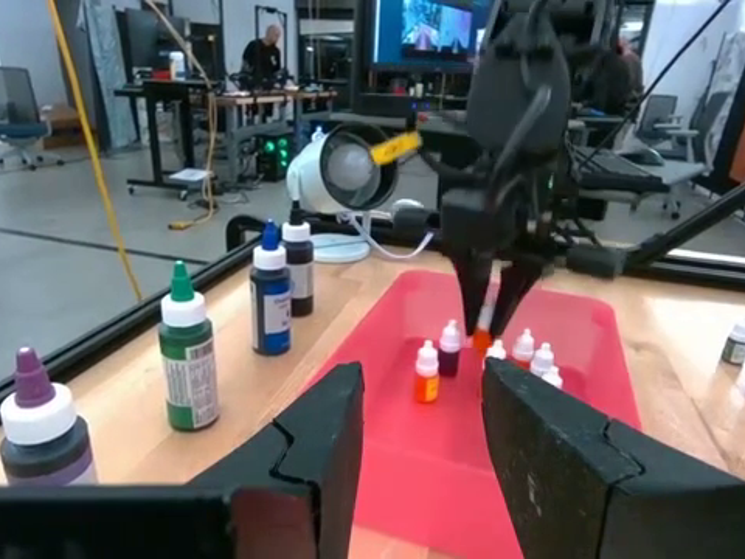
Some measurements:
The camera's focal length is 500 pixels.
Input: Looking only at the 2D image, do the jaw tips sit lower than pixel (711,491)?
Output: No.
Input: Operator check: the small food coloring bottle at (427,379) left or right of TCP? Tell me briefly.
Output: From what I can see, right.
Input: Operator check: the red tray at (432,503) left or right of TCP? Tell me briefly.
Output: From what I can see, right.
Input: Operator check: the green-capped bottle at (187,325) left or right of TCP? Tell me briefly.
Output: From what I can see, left.
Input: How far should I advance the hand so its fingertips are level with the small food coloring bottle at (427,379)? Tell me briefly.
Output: Estimated 23.6cm.
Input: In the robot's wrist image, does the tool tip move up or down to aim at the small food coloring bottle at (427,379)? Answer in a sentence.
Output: The gripper should go down.
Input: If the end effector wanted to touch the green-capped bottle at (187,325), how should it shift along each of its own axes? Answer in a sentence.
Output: The gripper should go 12.9cm left, 7.7cm down and 19.4cm forward.
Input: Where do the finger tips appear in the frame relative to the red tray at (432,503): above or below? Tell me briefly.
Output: The finger tips appear above the red tray at (432,503) in the frame.
